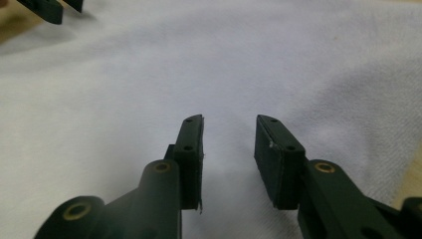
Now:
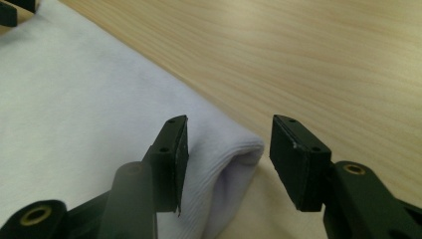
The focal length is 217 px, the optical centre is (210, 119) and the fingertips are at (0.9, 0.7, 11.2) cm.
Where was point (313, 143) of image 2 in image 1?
out of view
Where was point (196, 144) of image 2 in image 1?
[329, 99]
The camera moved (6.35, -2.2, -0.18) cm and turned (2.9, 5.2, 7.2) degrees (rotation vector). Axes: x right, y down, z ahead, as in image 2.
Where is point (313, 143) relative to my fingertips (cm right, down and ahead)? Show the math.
Match in image 1: out of view, so can't triangulate
Depth by eye ≈ 7.5 cm
Right of the camera = (x - centre x) · depth / focal length = (313 - 210) · 7.5 / 217 = 3.6 cm
Down from the camera = (y - centre y) · depth / focal length = (143 - 119) · 7.5 / 217 = 0.8 cm
From the fingertips = (right, down, depth) - fingertips = (3.6, 0.8, 7.5) - (0.9, 0.7, 11.2) = (2.7, 0.1, -3.7) cm
Would the fingertips close on that exact spot? maybe
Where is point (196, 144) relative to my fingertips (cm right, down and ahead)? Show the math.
Match in image 1: (329, 99)
Lens distortion: small
With the camera's turn undone = (329, 99) rotated by (-2.9, -5.2, -7.2) degrees = (302, 98)
Shift in x = 302 - 196 = 106 px
Pixels from centre = 302 - 210 = 92 px
Depth = (focal length · move right - pixels from centre · move ahead) / shift = (217 · 6.35 - 92 · (-0.18)) / 106 = (1377.95 - (-16.56)) / 106 = 1394.51 / 106 = 13.2 cm
Right of the camera = (x - centre x) · depth / focal length = (196 - 210) · 13.2 / 217 = -0.9 cm
Down from the camera = (y - centre y) · depth / focal length = (144 - 119) · 13.2 / 217 = 1.5 cm
From the fingertips = (right, down, depth) - fingertips = (-0.9, 1.5, 13.2) - (0.9, 0.7, 11.2) = (-1.8, 0.8, 2.0) cm
Would the fingertips close on that exact spot? no
